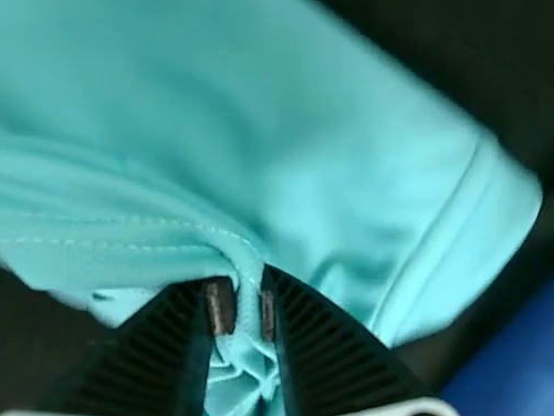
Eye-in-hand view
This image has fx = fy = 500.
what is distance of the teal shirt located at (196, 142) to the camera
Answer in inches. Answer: 6
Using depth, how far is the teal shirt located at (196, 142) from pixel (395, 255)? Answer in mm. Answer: 66
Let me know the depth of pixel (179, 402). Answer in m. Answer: 0.08
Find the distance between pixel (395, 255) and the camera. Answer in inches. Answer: 6
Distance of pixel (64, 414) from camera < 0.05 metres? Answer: No
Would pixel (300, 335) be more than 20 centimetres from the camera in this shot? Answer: No
